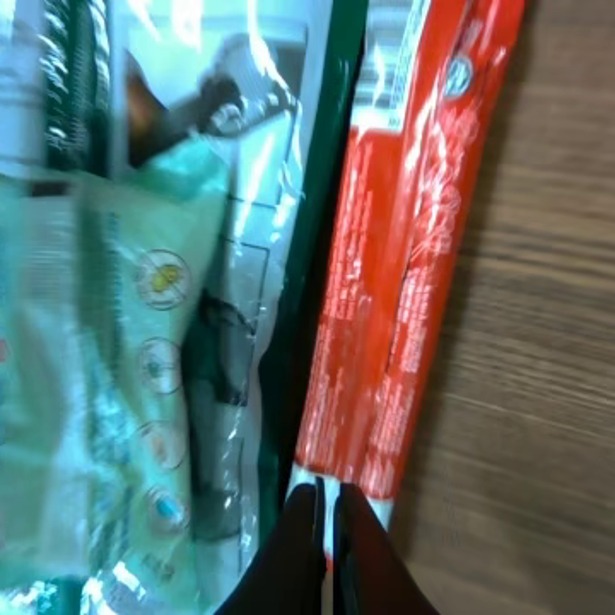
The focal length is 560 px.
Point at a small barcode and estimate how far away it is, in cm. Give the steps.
Pixel: (376, 70)
Opposite edges: (365, 58), (412, 67)
Span in the image = sqrt((412 - 365)^2 + (67 - 58)^2) = 48 px
Real span ≈ 1.1 cm
Depth = focal length * real span / span in the image = 560 * 1.1 / 48 = 12.8 cm
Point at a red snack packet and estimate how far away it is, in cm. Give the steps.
Pixel: (441, 41)
Opposite edges: (333, 251), (450, 281)
Span in the image = sqrt((450 - 333)^2 + (281 - 251)^2) = 121 px
Real span ≈ 2.7 cm
Depth = focal length * real span / span in the image = 560 * 2.7 / 121 = 12.5 cm
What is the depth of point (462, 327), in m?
0.130
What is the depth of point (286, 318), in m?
0.133
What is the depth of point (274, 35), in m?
0.118
